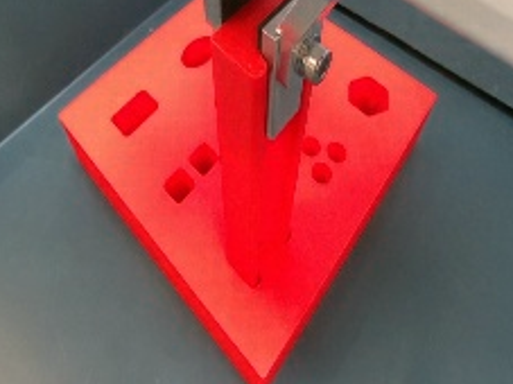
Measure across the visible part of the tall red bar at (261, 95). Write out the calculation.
Physical span ~ 12.3 cm
Edges: (255, 0), (273, 252)
Span in the image = sqrt((273 - 255)**2 + (252 - 0)**2) = 253 px
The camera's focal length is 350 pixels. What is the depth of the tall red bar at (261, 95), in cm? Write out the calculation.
Distance from the camera = focal length * physical span / span in the image = 350 * 12.3 / 253 = 17.0 cm
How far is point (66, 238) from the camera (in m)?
0.298
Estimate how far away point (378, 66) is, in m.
0.311
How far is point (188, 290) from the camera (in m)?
0.237
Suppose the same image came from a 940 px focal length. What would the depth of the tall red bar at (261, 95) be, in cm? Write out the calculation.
Distance from the camera = focal length * physical span / span in the image = 940 * 12.3 / 253 = 45.7 cm
